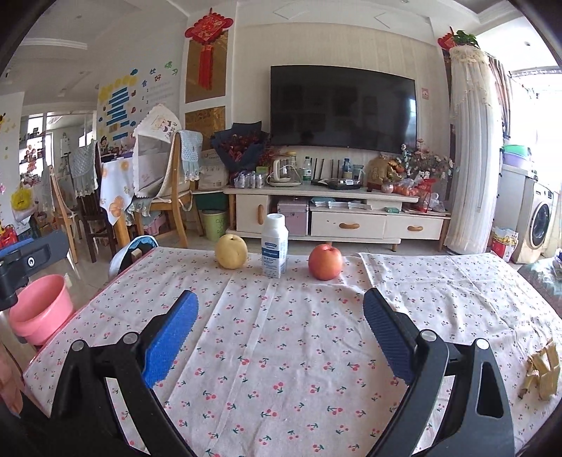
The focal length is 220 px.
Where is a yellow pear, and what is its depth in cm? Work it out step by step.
Location: (231, 251)
Edges: (231, 233), (231, 269)
Size in pixels = 269 - 233 = 36 px
Actual size ≈ 8.5 cm
Depth = focal length × actual size / size in pixels = 220 × 8.5 / 36 = 51.9 cm
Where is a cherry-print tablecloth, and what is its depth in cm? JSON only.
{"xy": [281, 352], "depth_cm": 28.3}
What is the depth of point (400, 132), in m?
1.444
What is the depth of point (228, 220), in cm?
173.8
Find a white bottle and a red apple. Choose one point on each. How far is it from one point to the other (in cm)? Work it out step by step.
White bottle: at (275, 250), depth ≈ 44.9 cm
Red apple: at (326, 262), depth ≈ 44.4 cm
Offset across the image ≈ 10.9 cm
Depth offset = 44.9 - 44.4 = 0.5 cm
Straight-line distance = √(offset across the image² + depth offset²) = √(10.9² + 0.5²) = 10.9 cm
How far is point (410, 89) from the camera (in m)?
1.278
